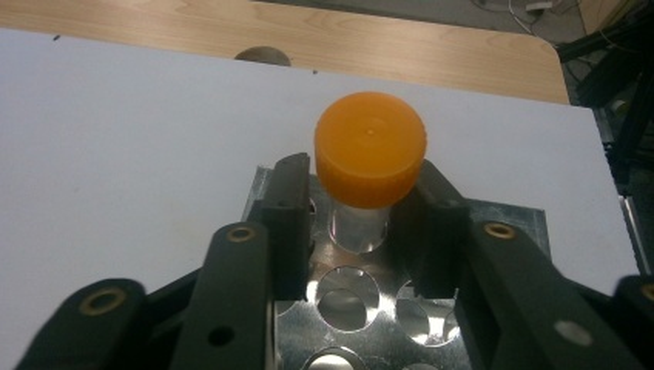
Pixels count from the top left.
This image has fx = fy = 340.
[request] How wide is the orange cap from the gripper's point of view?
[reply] 0.019 metres
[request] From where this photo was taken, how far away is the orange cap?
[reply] 0.060 metres
